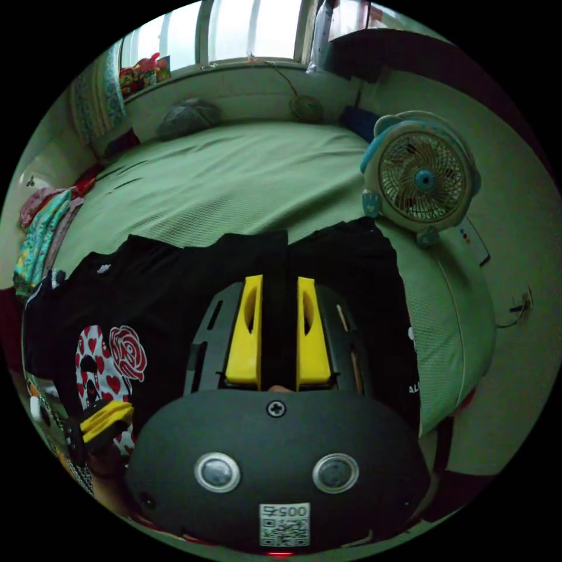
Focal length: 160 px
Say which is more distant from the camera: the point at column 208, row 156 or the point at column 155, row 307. point at column 208, row 156
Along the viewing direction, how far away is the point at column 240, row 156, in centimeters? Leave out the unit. 47.5
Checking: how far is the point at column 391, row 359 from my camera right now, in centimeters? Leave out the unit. 16.3
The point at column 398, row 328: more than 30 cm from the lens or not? no
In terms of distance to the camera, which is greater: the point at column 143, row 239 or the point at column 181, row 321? point at column 143, row 239
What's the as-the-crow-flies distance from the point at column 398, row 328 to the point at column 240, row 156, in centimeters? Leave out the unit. 67.3
